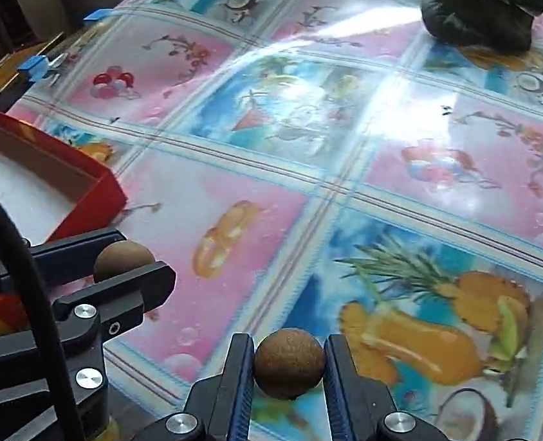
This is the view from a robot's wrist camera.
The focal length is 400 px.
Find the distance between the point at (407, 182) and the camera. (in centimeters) About 22.6 cm.
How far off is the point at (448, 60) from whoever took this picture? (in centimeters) About 30.9 cm.
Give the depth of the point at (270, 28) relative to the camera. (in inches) About 14.4 in.
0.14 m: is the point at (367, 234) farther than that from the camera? Yes.
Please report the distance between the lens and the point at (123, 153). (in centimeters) About 28.8 cm.
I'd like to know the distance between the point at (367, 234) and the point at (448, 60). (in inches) About 8.3 in.
